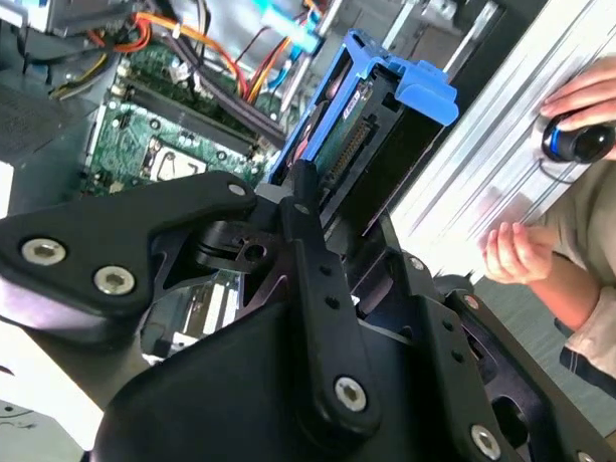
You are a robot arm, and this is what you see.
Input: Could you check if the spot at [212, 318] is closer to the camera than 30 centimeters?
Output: No
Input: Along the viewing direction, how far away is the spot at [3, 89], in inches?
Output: 13.8 inches
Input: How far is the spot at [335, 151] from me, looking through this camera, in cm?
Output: 13.6 centimeters
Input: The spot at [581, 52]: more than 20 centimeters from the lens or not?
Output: Yes
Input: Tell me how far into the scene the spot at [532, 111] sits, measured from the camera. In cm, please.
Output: 43.1 centimeters
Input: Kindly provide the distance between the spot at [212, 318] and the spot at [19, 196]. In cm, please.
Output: 23.4 centimeters
